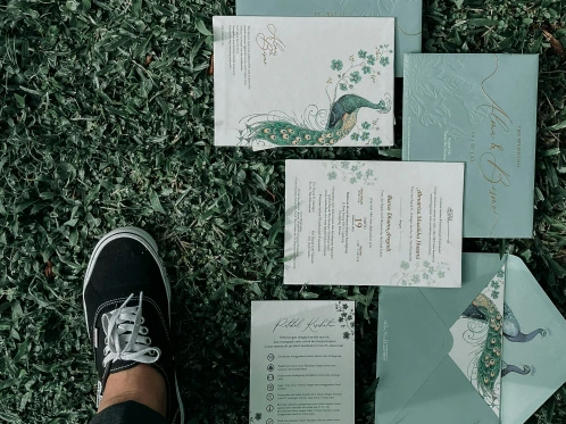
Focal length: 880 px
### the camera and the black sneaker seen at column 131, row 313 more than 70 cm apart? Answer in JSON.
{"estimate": true}

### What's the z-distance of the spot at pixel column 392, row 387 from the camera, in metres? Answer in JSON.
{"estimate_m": 1.023}

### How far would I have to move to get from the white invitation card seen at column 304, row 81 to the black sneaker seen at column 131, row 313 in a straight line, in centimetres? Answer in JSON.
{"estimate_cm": 33.3}

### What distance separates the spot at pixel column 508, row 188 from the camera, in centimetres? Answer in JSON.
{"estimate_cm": 102.0}

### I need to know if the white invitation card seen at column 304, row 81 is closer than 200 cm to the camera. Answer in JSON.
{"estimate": true}

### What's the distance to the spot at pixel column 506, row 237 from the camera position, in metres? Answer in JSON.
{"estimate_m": 1.023}

